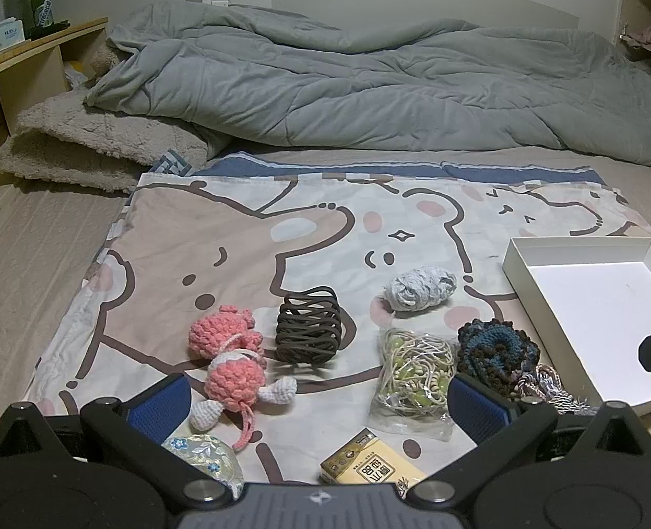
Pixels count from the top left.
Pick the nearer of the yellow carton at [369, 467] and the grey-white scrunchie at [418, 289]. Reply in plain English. For the yellow carton at [369, 467] versus the grey-white scrunchie at [418, 289], closer to the camera is the yellow carton.
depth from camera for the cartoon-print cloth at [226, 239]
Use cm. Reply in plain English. The cartoon-print cloth at [226, 239] is at a depth of 53.7 centimeters.
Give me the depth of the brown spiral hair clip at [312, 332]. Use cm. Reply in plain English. In camera coordinates, the brown spiral hair clip at [312, 332] has a depth of 36.8 centimeters.
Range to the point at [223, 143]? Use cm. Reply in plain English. The distance from the camera to the point at [223, 143] is 79.0 centimeters.
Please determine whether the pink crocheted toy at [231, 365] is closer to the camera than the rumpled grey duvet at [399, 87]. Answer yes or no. Yes
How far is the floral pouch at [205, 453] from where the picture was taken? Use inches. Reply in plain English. The estimated depth of the floral pouch at [205, 453] from the camera is 11.0 inches.
